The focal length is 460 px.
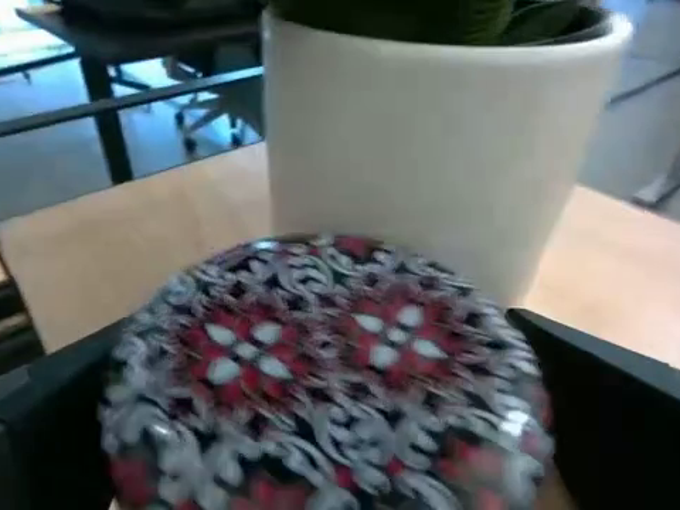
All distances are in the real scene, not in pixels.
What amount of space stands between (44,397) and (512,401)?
66 millimetres

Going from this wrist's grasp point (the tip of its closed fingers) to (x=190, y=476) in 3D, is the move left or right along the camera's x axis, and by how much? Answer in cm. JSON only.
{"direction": "left", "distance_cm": 2.1}

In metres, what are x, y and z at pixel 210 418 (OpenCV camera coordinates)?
(-0.018, 0.022, 0.061)

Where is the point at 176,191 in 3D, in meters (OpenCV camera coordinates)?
(-0.062, -0.024, 0.170)

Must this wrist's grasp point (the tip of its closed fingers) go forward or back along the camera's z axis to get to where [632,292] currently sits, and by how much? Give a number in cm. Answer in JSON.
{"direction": "forward", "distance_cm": 2.9}

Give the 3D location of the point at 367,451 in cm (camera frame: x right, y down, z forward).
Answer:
(0.4, 2.6, 6.1)

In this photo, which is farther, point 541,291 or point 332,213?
point 541,291

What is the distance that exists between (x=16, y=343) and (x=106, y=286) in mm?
197

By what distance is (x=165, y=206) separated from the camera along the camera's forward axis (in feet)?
0.534

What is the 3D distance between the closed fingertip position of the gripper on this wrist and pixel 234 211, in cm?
7.4

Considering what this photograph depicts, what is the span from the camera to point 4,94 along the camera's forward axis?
2.573m

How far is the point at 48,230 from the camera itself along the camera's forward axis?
14.6 centimetres

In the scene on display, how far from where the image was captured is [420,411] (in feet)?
0.213

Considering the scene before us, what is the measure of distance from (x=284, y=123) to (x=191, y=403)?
6.2 centimetres

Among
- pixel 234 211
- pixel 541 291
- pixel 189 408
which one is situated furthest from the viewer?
pixel 234 211

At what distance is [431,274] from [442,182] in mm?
20

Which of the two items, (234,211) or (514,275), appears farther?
(234,211)

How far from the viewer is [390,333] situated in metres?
0.073

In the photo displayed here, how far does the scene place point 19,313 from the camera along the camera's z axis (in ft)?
0.942

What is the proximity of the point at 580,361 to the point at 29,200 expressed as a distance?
218.3cm

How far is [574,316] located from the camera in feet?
0.423

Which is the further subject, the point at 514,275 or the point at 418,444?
the point at 514,275

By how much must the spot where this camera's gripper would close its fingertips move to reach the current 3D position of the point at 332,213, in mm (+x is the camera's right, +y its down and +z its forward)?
(-3, -28, -9)

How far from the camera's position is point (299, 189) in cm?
10.4

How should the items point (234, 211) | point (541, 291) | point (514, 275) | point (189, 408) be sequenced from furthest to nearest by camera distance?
point (234, 211) → point (541, 291) → point (514, 275) → point (189, 408)

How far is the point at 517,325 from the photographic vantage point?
4.03 inches

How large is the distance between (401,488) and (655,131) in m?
3.301
